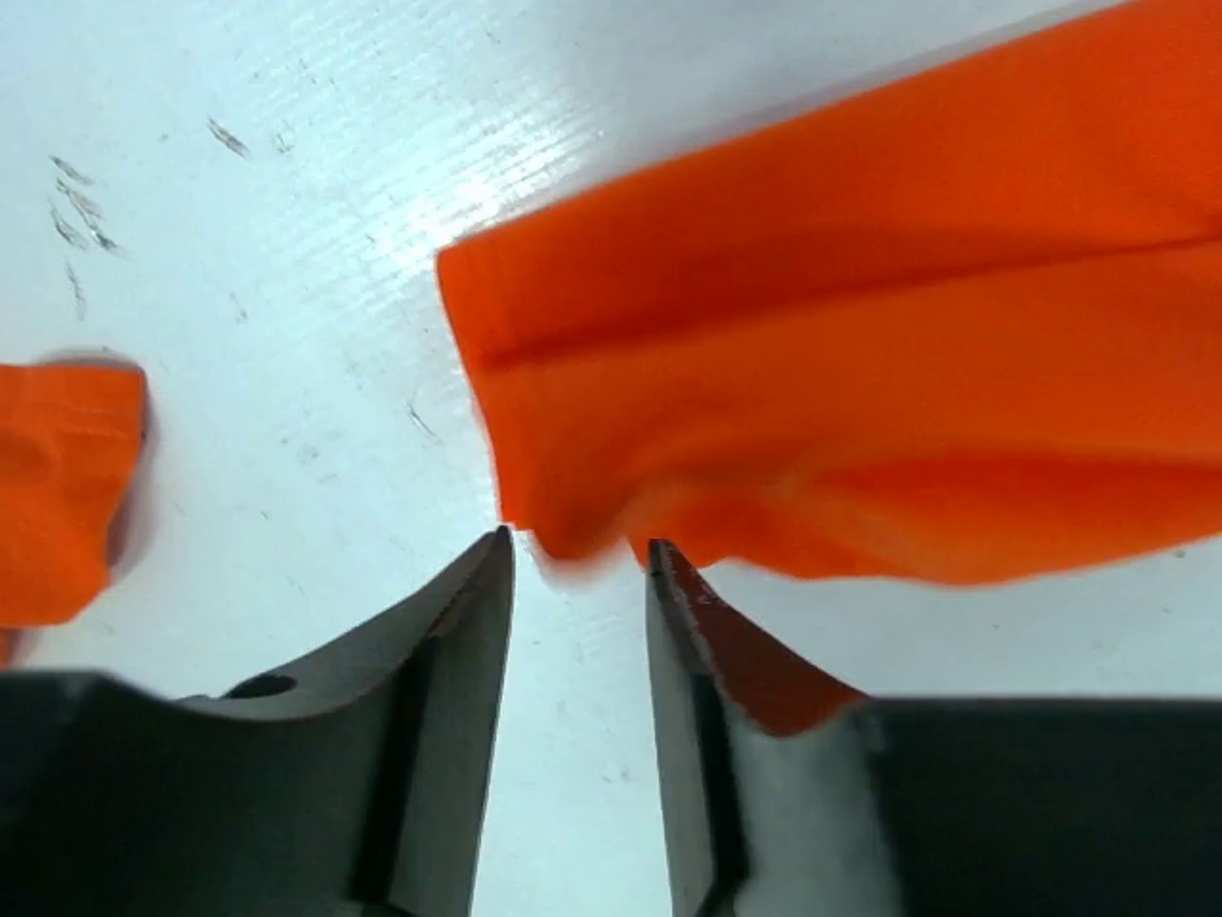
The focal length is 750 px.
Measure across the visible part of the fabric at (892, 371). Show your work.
True size: about 14.7 cm
Edge pixels: (821, 109), (950, 581)
Size in pixels = sqrt((950 - 821)^2 + (581 - 109)^2) = 489 px
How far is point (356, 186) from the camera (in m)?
0.198
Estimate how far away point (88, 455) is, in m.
0.214
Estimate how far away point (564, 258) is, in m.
0.203
